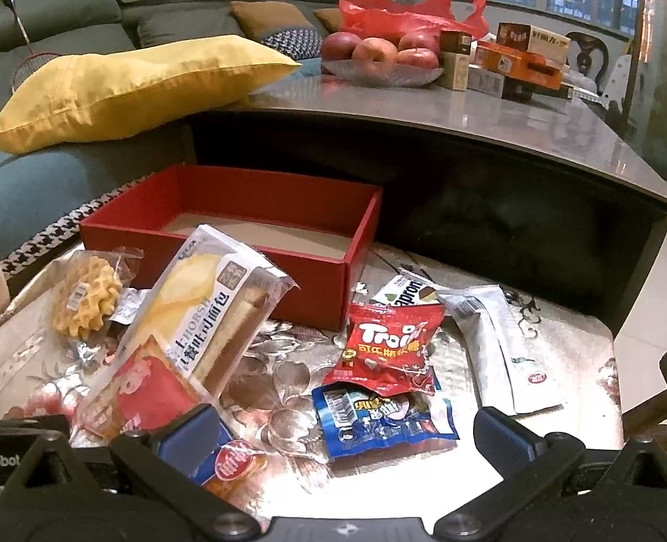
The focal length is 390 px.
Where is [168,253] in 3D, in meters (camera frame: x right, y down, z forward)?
(-0.151, -0.019, 0.332)

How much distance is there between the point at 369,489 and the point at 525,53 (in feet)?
2.490

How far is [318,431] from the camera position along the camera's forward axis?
24.7 cm

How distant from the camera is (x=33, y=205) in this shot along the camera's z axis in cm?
34.2

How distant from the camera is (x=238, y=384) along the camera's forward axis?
0.903ft

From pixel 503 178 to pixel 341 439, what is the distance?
294 mm

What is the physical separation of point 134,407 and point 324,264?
173mm

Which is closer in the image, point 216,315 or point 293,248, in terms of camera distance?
point 216,315

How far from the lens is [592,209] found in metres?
0.326

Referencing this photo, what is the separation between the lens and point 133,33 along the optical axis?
1071mm

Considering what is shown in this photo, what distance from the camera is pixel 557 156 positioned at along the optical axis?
317mm

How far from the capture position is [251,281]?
0.822ft

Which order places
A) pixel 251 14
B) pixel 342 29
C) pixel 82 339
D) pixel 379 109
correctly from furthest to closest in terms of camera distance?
pixel 251 14
pixel 342 29
pixel 379 109
pixel 82 339

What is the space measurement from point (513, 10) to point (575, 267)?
3793mm

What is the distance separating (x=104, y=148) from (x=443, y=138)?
406mm

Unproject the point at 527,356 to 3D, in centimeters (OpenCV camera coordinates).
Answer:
(16.5, 6.9, 29.5)

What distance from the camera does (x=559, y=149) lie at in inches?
13.48

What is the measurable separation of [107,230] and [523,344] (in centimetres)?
40.4

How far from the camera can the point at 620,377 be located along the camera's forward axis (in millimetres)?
597

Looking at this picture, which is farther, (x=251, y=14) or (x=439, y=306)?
(x=251, y=14)

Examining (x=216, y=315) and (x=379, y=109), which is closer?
(x=216, y=315)

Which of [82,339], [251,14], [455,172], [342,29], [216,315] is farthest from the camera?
[251,14]

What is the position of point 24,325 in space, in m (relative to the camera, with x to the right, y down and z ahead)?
(-0.332, 0.045, 0.314)
